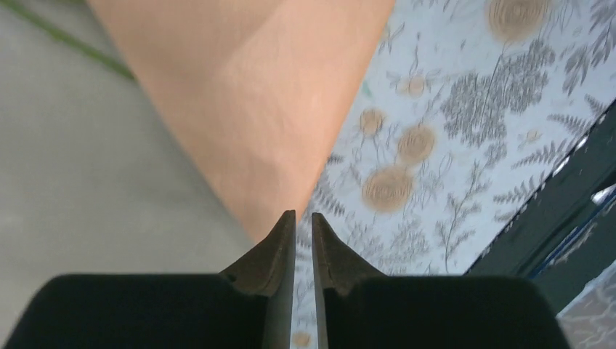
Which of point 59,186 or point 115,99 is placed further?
point 59,186

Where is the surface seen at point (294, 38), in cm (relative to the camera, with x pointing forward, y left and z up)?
(18.0, 0.9, 8.0)

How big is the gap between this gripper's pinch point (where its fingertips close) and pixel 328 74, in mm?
91

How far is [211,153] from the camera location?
199 mm

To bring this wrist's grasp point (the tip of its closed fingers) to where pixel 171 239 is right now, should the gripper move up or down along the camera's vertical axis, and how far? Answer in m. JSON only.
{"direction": "down", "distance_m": 0.031}

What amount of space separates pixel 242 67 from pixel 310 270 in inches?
6.90

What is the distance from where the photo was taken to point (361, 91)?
0.21m

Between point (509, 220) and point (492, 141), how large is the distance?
0.08 metres

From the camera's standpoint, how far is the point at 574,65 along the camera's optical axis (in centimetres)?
21.6

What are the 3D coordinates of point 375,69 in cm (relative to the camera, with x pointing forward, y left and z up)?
(20.7, -4.4, 7.2)

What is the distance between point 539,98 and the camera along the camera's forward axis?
0.22 m

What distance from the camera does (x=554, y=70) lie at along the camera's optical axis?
0.710 ft

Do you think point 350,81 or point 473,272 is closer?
point 350,81

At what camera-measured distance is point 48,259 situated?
0.808 ft

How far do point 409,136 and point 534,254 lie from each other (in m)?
0.17

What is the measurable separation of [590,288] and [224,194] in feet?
1.17

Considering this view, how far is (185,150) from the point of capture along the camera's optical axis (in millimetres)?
198

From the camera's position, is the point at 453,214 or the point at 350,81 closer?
the point at 350,81

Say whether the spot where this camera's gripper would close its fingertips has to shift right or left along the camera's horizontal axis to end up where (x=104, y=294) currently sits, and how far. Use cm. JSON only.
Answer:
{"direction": "left", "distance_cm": 1.9}

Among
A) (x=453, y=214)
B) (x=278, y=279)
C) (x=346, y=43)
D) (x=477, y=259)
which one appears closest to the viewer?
(x=278, y=279)

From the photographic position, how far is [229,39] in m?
0.18

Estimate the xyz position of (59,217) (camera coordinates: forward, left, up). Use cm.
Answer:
(23.2, 18.8, -3.0)

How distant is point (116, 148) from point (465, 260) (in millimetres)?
298

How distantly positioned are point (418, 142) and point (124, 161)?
0.696 ft

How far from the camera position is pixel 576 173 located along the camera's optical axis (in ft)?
0.82

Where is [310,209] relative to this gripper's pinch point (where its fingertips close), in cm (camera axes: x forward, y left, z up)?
(9.7, -0.3, -0.7)

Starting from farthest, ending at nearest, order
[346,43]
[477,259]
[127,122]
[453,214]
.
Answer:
[477,259] > [453,214] > [127,122] > [346,43]
